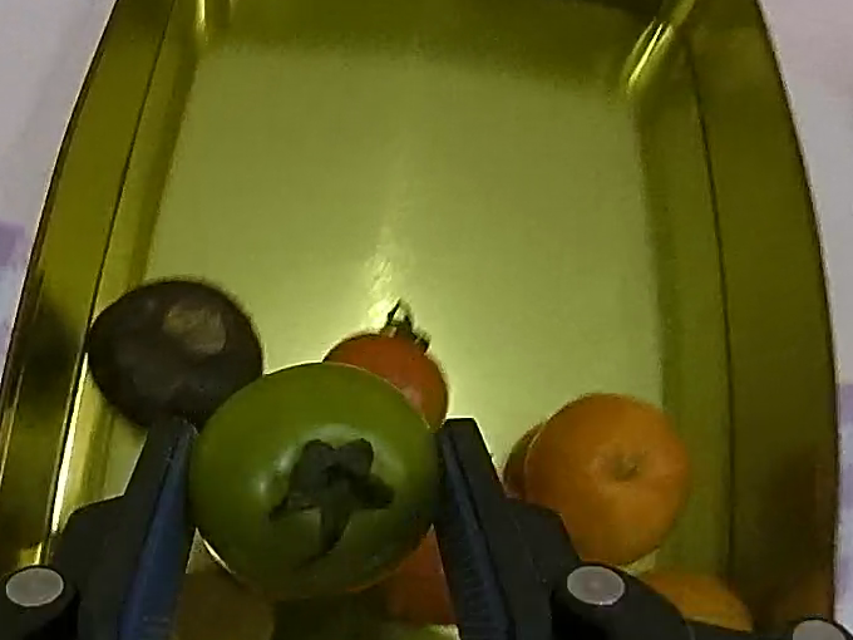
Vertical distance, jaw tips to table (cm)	5
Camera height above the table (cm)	19
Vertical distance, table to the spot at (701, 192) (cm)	0
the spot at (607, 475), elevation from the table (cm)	3
